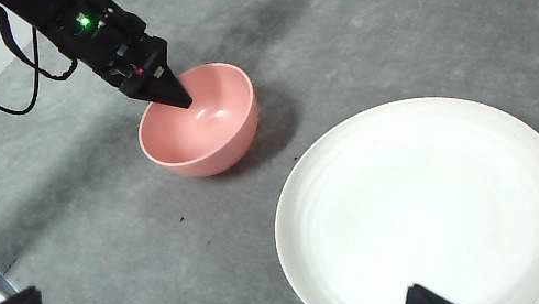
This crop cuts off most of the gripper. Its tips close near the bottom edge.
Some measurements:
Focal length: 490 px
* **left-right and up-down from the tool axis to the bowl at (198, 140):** Left 26mm, down 74mm.
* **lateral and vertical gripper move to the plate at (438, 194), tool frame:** Right 160mm, down 71mm.
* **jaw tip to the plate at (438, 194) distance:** 296mm.
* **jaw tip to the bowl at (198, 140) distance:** 400mm.
